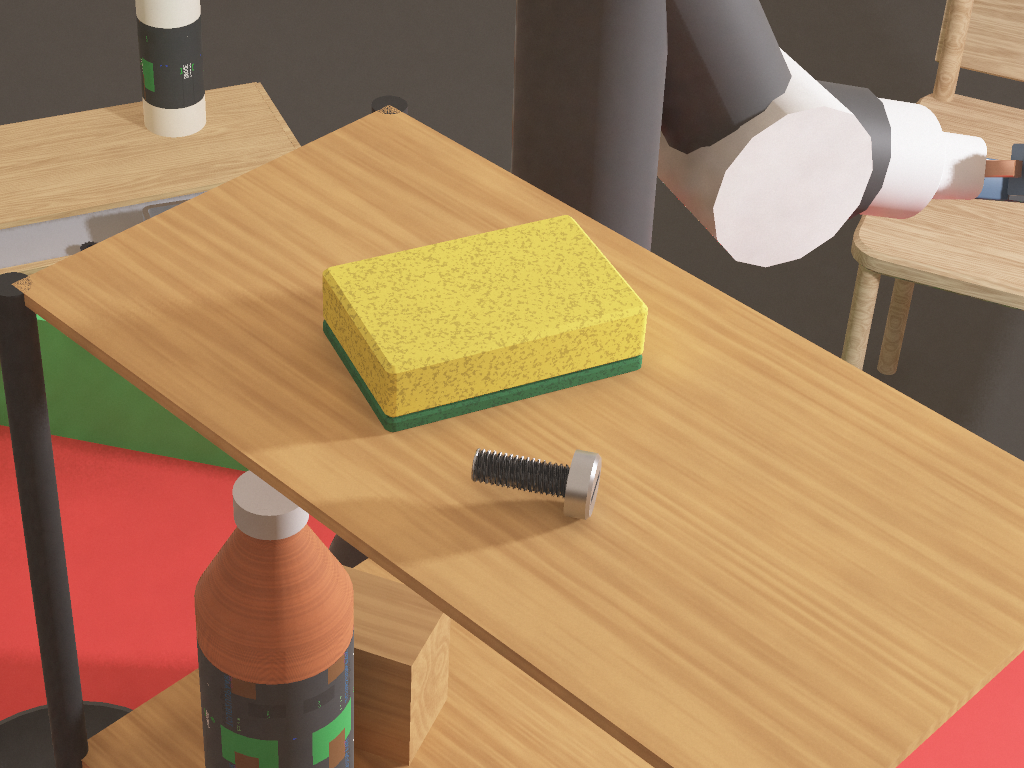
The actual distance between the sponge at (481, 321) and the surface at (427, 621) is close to 24.1 cm.
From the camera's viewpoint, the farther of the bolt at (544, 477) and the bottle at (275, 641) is the bottle.
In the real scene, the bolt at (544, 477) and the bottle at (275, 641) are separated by 18.4 cm, point to point.
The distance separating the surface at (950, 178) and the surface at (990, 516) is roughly 45.6 cm.
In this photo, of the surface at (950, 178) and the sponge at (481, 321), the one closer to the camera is the sponge at (481, 321).
